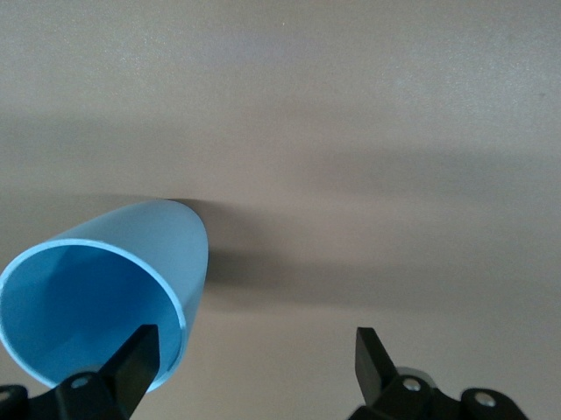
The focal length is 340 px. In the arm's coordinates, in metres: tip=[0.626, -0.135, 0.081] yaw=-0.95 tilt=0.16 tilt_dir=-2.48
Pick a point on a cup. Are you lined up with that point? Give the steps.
Cup: pixel (125, 270)
Going straight down, the gripper lands at: (265, 260)
Error right in the picture ≈ -0.092 m
Error up in the picture ≈ 0.004 m
Picture right, in the arm's axes = (cos(yaw), sin(yaw)) = (cos(-0.95), sin(-0.95)) = (0.582, -0.813)
Picture up, in the arm's axes = (-sin(yaw), cos(yaw)) = (0.813, 0.582)
Move = error right * picture right + error up * picture up = -0.092 * (0.582, -0.813) + 0.004 * (0.813, 0.582) = (-0.050, 0.077) m
Goal = tip + move = (0.626, -0.135) + (-0.050, 0.077) = (0.576, -0.058) m
Distance to move = sqrt((-0.050)^2 + 0.077^2) = 0.092 m
Lined up (within 0.02 m)? 0.092 >= 0.02, so no
